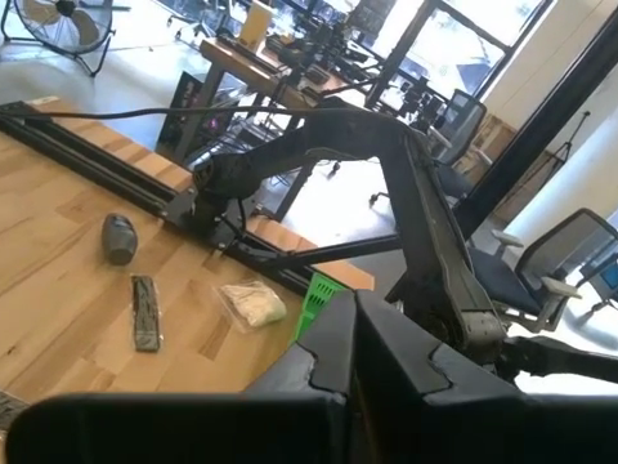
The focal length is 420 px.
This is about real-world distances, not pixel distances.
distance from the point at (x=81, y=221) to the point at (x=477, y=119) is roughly 332.4 centimeters
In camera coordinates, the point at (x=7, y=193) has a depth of 59.5 centimeters.
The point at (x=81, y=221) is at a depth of 62.5 centimeters.
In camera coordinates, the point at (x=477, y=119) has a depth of 333.8 centimeters.
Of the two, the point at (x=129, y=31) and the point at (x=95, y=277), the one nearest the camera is the point at (x=95, y=277).
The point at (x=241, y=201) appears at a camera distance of 72.5 centimeters.
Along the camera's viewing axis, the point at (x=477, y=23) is 434.0 centimeters out.
